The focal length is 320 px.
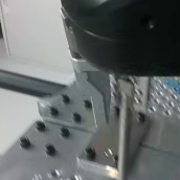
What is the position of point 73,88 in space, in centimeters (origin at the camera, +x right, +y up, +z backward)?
(-2.2, 0.2, -44.3)

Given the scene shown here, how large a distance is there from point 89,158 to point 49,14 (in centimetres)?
153.0

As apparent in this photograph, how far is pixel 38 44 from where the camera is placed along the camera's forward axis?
189.9cm

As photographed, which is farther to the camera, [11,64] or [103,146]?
[11,64]

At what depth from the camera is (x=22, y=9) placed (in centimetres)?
181.5

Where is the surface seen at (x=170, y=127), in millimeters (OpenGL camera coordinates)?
(96, -44, -368)

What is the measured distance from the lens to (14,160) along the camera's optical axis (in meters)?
0.331

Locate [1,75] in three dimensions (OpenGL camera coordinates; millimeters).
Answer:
(-137, 22, -530)

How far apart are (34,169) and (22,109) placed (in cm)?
135.0

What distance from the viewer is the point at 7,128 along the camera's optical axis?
1.524 m

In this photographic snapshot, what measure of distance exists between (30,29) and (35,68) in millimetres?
228

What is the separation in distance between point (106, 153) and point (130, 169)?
0.030m

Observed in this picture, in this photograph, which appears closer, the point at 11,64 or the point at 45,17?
the point at 45,17

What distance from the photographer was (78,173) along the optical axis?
1.026 feet

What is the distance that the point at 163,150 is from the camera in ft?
1.100

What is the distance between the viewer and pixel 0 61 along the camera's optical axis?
202.3 centimetres

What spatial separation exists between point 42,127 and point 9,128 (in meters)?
1.201

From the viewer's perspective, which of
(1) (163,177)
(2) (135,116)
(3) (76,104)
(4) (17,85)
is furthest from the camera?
(4) (17,85)

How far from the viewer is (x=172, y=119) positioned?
38.0 centimetres

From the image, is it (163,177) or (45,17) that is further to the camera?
(45,17)

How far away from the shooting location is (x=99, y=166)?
31.3 centimetres

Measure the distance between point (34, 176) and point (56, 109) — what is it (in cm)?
10.6

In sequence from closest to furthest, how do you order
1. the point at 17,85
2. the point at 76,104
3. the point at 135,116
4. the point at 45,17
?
1. the point at 135,116
2. the point at 76,104
3. the point at 17,85
4. the point at 45,17
